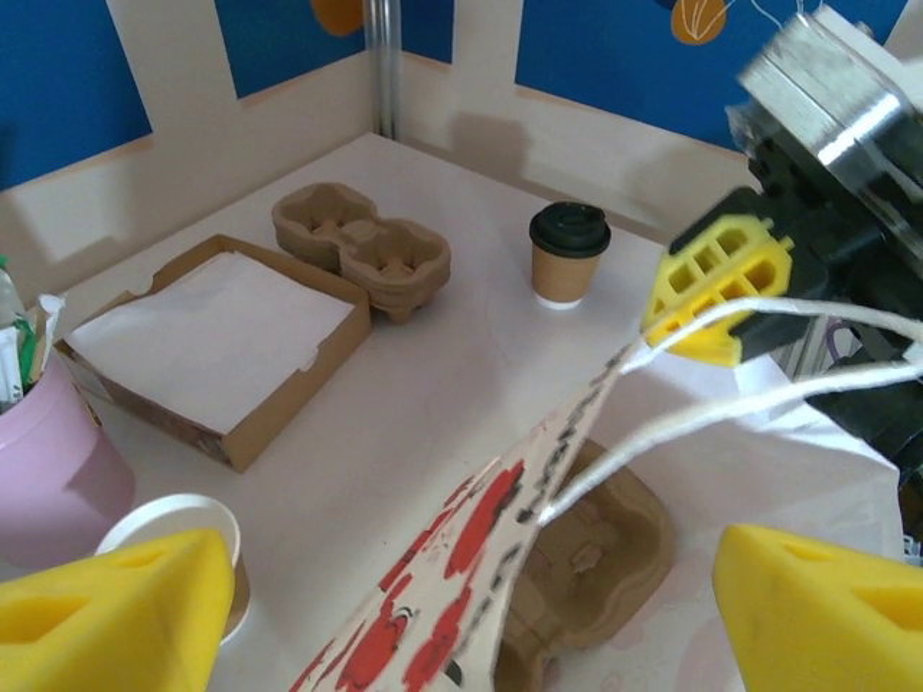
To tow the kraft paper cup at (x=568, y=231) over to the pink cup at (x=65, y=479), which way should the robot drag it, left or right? Left
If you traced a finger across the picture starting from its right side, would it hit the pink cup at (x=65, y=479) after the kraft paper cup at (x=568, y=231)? Yes
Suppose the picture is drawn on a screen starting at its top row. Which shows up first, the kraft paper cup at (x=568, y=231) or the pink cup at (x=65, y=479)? The kraft paper cup
